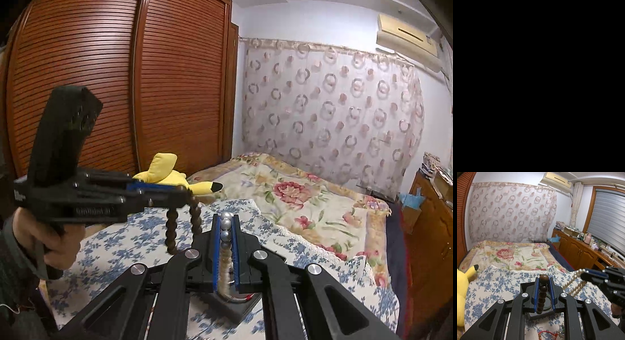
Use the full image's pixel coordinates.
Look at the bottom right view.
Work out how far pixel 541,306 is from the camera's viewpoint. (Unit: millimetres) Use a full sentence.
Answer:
Pixel 541,306 appears at a camera distance of 122 mm.
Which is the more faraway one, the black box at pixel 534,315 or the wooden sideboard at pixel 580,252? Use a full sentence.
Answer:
Of the black box at pixel 534,315 and the wooden sideboard at pixel 580,252, the one sitting further away is the wooden sideboard.
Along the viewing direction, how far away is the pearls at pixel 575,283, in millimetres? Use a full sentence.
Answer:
The pearls at pixel 575,283 sits 392 mm from the camera.
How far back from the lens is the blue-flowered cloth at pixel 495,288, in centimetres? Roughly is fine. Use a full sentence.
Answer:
The blue-flowered cloth at pixel 495,288 has a depth from the camera of 27 cm.
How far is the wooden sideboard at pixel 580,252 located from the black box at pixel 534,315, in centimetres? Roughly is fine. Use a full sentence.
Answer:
The segment joining the wooden sideboard at pixel 580,252 and the black box at pixel 534,315 has a length of 153 cm.
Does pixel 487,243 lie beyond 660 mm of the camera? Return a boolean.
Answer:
true
